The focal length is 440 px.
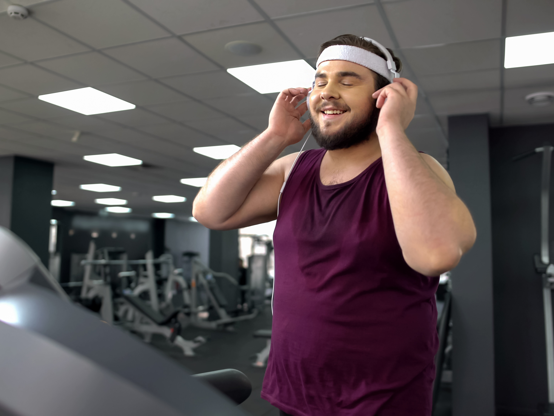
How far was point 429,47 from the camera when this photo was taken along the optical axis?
2748 mm

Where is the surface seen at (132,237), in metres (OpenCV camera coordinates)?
(-4.91, 1.02, 15.21)

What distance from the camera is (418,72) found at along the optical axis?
10.3 ft

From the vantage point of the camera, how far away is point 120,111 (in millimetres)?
4145

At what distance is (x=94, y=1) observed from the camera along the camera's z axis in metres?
2.32

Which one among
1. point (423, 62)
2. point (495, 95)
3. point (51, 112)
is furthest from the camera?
point (51, 112)

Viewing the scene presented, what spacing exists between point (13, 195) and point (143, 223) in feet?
31.8

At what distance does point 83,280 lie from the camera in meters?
10.4

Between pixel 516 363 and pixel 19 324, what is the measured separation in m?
4.64

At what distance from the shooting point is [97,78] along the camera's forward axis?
11.0 ft

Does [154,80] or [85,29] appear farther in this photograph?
[154,80]

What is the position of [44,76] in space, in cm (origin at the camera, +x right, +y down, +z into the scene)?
(-173, -98, 333)

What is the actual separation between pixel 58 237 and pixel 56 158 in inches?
289

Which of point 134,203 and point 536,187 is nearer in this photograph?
point 536,187

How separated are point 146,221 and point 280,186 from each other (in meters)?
15.6

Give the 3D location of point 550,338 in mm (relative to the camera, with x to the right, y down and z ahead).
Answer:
(2066, 982, 3341)

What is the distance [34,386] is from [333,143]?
657 mm

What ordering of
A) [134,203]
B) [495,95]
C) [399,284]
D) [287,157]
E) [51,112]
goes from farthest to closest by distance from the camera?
1. [134,203]
2. [51,112]
3. [495,95]
4. [287,157]
5. [399,284]

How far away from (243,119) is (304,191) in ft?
12.0

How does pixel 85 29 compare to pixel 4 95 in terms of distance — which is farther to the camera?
pixel 4 95

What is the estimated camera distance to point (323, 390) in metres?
0.72

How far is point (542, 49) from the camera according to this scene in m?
2.75

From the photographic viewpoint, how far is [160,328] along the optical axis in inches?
219
